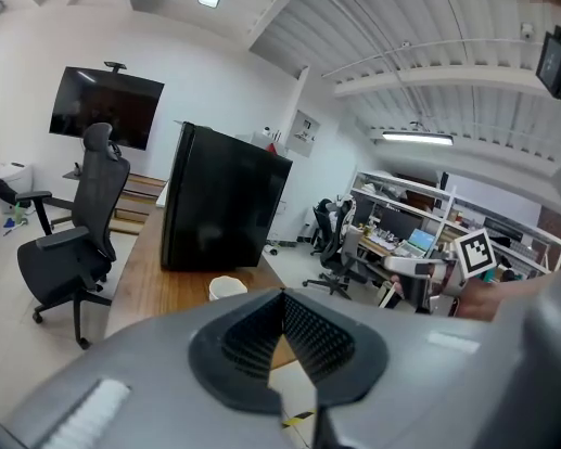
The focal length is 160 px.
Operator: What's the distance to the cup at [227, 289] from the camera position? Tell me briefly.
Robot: From the viewpoint of this photo, the cup at [227, 289] is 0.5 m away.
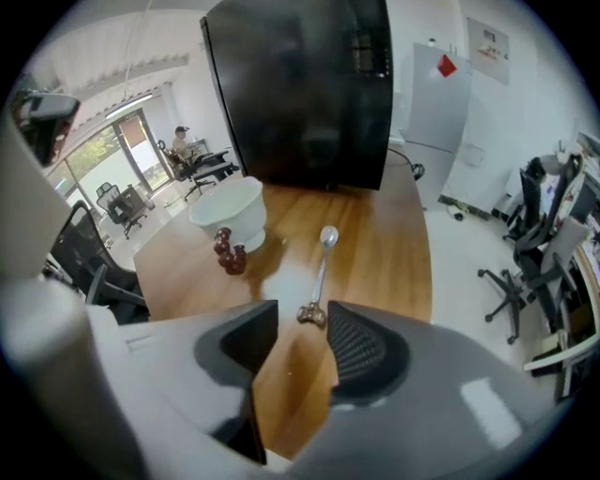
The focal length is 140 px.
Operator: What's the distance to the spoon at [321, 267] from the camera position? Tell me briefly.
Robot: From the viewpoint of this photo, the spoon at [321, 267] is 0.2 m away.
